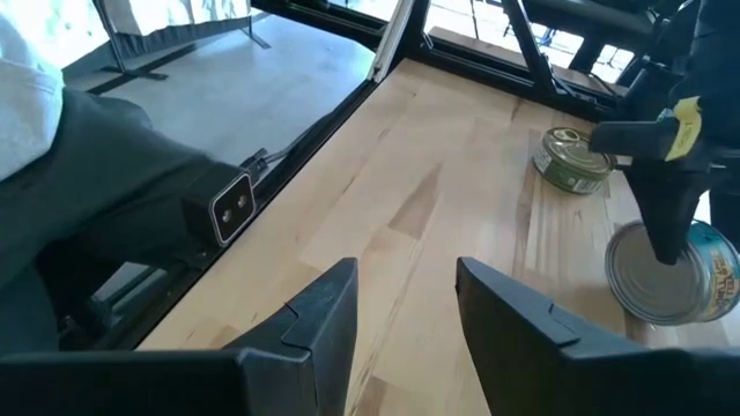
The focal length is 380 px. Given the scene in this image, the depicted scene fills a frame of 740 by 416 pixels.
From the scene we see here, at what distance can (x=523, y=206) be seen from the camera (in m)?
0.388

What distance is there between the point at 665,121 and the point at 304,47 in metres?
2.540

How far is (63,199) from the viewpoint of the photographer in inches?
17.04

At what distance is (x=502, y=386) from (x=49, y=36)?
2213mm

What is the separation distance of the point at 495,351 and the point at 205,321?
220 mm

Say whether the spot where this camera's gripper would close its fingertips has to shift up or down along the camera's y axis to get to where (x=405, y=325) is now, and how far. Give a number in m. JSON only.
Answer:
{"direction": "down", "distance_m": 0.065}

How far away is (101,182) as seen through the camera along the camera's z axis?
46.2 centimetres

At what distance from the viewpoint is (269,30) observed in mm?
2571

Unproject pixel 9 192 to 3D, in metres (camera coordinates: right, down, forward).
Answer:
(-0.396, -0.019, 0.399)

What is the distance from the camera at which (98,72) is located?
186.5cm

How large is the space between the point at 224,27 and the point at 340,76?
815 millimetres

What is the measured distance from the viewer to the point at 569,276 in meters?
0.331

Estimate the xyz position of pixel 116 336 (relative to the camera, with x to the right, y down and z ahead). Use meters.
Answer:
(-0.160, 0.078, 0.227)

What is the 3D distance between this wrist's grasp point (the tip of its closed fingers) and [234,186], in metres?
0.194

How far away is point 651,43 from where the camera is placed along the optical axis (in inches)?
19.36

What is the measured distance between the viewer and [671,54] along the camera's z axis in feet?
1.541

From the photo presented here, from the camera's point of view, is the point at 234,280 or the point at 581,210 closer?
the point at 234,280

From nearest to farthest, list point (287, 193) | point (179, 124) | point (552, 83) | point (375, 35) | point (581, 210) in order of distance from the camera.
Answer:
point (287, 193) → point (581, 210) → point (552, 83) → point (375, 35) → point (179, 124)

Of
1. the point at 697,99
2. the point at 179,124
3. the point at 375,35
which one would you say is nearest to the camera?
the point at 697,99

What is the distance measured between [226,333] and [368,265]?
0.114 m

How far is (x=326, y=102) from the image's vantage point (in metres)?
2.032

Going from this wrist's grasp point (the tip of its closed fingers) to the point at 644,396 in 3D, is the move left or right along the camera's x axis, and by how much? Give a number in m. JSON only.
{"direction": "right", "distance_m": 0.020}

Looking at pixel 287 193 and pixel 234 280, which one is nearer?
pixel 234 280

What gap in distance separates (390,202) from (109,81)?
2.084 metres

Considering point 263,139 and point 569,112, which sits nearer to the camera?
point 569,112

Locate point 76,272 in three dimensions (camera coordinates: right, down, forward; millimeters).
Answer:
(-427, 88, 526)

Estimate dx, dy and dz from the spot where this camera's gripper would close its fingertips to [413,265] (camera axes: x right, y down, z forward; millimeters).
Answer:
(18, 27, 201)
